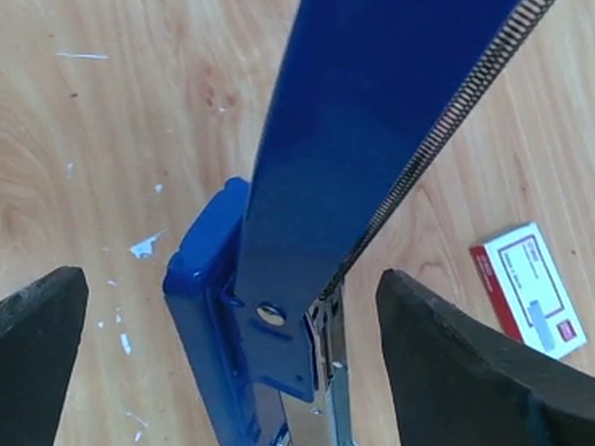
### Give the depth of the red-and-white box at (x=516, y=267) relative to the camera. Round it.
33 centimeters.

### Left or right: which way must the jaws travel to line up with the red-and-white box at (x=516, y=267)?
Right.

